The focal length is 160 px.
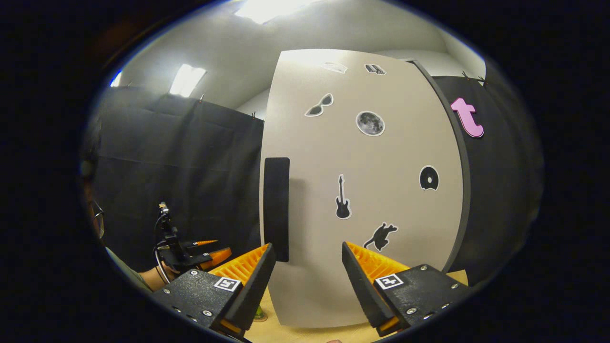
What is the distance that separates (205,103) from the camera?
2.629 ft

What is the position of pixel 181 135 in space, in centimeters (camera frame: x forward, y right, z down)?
(66.4, -74.9, -27.5)

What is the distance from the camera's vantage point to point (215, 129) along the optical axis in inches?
34.24

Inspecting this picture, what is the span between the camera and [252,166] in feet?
2.99

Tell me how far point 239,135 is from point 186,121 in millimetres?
399

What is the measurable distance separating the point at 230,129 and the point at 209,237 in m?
0.81

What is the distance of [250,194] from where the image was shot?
910mm

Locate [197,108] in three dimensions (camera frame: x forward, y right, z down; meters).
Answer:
(0.747, -0.742, -0.516)

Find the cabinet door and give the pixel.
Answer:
[362, 190]

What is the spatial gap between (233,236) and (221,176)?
451 mm

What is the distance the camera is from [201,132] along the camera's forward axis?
78.9 centimetres

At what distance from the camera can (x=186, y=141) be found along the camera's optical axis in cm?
69.5

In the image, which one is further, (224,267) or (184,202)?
(184,202)

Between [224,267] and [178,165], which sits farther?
[178,165]

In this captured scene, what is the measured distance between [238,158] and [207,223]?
0.51 m

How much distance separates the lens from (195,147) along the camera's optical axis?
74.9 centimetres

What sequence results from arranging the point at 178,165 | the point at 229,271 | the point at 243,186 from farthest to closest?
the point at 243,186
the point at 178,165
the point at 229,271

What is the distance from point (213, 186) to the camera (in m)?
0.83
